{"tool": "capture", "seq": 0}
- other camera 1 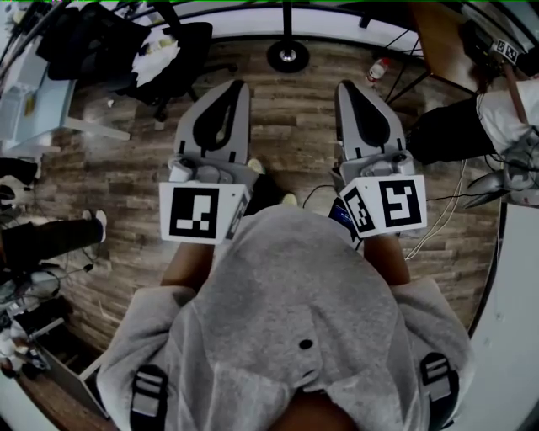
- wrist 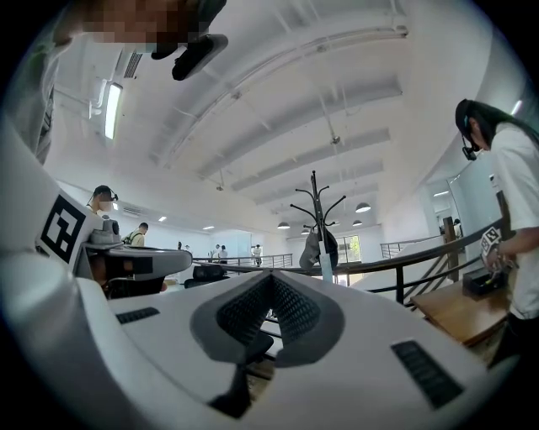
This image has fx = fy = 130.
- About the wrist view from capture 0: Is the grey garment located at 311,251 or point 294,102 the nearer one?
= grey garment located at 311,251
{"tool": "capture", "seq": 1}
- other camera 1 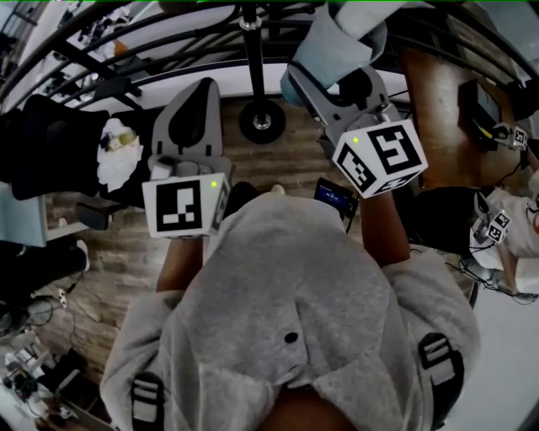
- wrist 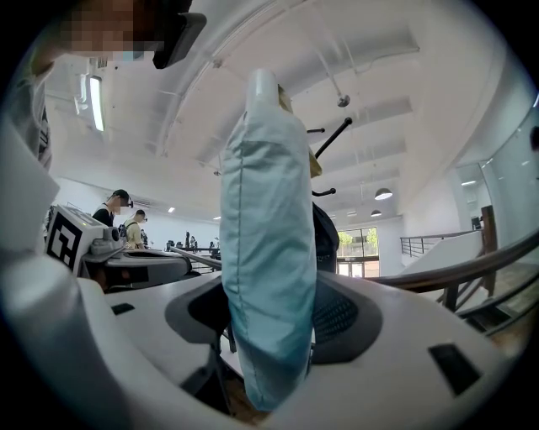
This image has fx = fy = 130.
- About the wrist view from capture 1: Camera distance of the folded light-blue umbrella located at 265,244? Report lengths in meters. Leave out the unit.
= 0.06
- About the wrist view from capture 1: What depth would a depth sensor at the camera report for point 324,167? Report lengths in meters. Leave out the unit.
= 3.92
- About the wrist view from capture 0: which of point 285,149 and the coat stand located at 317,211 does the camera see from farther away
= point 285,149
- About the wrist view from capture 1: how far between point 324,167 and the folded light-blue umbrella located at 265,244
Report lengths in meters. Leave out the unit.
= 4.49
